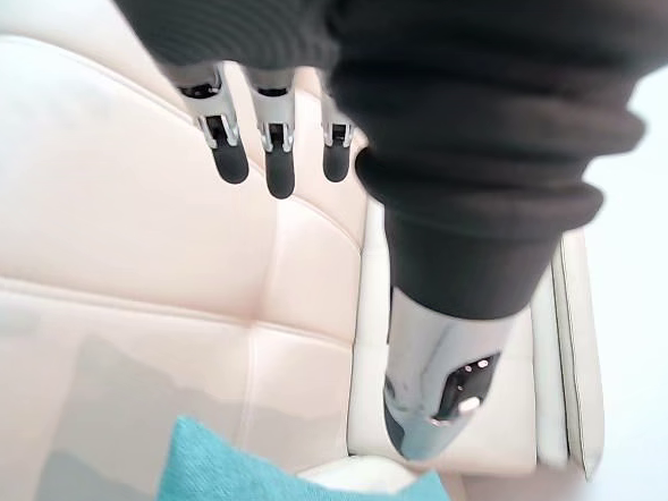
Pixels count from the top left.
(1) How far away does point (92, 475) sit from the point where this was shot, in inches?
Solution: Estimated at 9.5 inches.
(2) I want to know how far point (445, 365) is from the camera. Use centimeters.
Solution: 7.4 centimeters from the camera.
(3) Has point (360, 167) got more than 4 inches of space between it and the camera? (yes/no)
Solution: No.
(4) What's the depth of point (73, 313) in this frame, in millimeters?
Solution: 245 millimeters, roughly.
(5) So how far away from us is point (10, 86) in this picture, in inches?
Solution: The depth is 9.5 inches.
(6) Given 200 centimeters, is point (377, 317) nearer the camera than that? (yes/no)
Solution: Yes.
